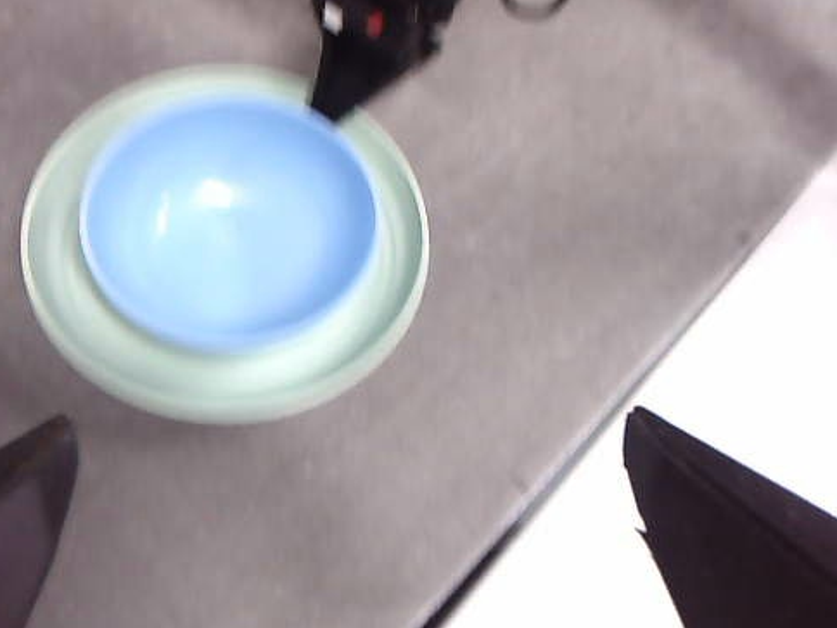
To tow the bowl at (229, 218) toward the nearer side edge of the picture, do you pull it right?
no
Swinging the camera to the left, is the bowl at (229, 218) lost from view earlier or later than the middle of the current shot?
later
